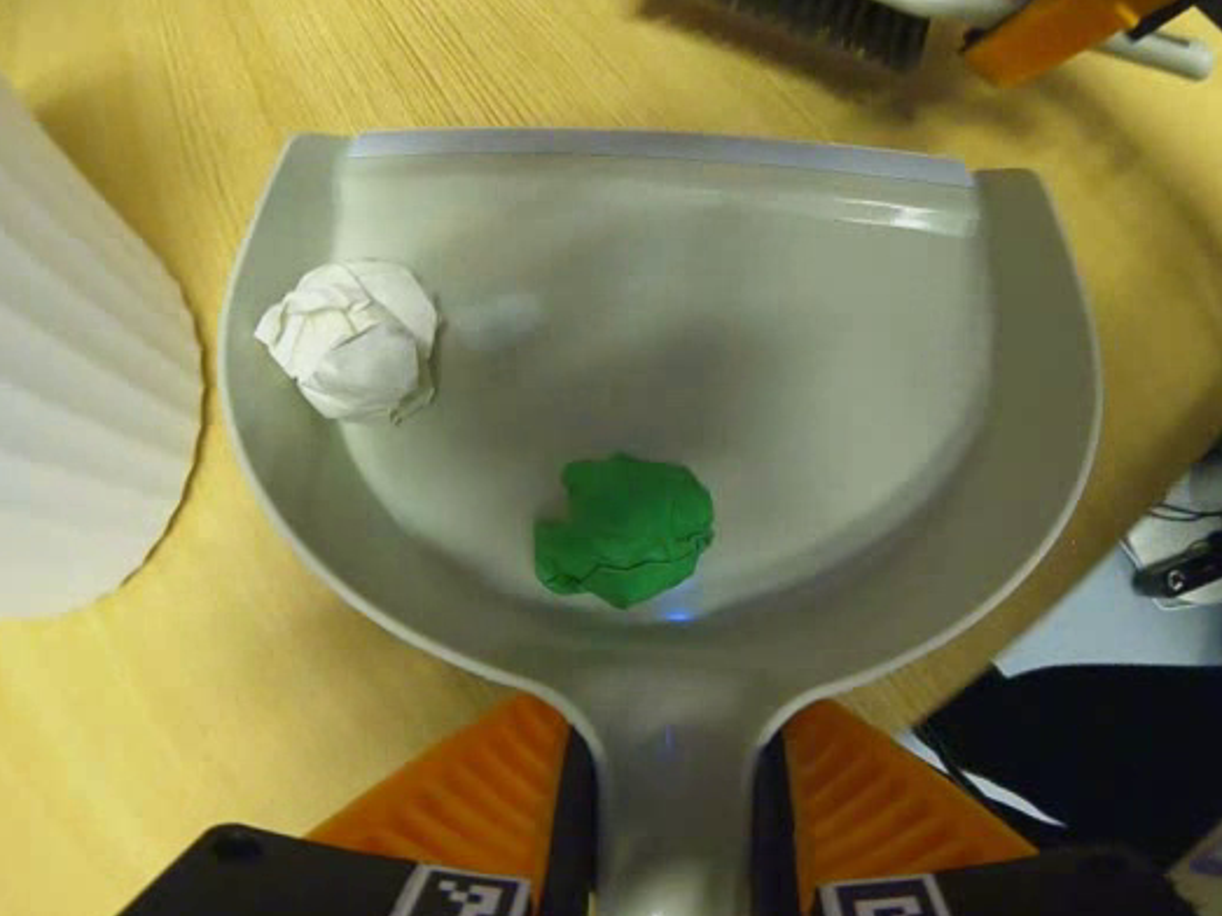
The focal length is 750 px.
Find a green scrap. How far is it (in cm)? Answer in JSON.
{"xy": [625, 529], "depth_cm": 14.9}
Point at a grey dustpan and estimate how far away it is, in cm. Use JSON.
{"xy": [807, 300], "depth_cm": 16.9}
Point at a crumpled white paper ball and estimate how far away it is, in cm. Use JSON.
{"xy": [356, 337], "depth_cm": 14.5}
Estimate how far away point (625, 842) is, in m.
0.094
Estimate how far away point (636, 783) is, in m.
0.102
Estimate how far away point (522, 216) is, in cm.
17.1
